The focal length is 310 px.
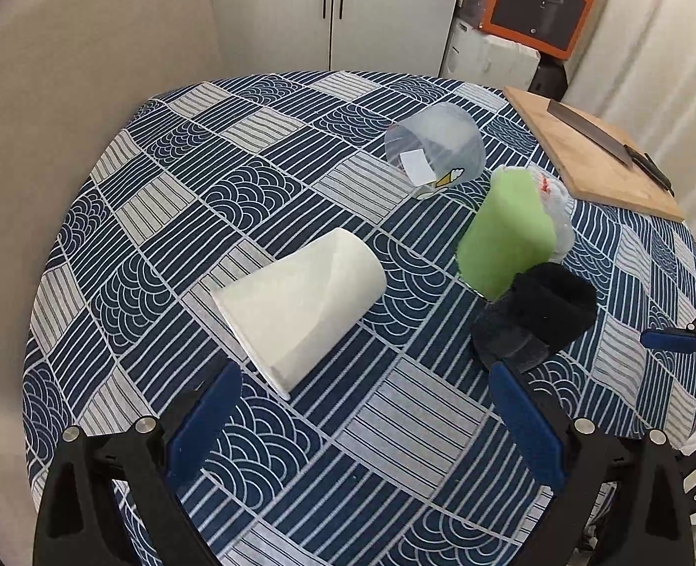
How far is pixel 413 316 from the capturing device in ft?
0.699

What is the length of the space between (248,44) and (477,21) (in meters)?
0.905

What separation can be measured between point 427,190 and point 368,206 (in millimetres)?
61

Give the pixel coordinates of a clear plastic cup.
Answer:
(435, 150)

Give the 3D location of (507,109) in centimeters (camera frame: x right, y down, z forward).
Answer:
(24.3, -26.7, 37.1)

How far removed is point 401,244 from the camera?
0.241 metres

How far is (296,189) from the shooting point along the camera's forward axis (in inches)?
10.46

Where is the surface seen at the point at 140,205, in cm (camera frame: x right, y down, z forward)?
(-21.1, -7.6, 25.2)

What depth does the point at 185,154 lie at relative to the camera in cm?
28.7

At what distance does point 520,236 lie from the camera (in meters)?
0.160

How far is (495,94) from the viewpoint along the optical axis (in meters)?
0.392

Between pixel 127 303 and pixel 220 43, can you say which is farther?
pixel 220 43

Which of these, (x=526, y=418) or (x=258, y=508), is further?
(x=258, y=508)

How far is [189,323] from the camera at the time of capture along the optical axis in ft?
0.663

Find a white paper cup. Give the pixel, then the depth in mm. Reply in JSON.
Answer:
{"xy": [300, 309], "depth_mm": 157}

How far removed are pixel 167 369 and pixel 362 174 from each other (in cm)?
23.5

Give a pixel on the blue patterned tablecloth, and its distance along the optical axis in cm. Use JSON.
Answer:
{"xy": [345, 429], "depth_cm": 17.6}

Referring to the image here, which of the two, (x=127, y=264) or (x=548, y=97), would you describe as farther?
(x=548, y=97)

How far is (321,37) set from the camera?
94.5 centimetres

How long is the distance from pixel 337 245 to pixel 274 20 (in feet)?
4.122

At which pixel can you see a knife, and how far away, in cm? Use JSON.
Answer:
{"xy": [609, 142], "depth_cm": 33.8}
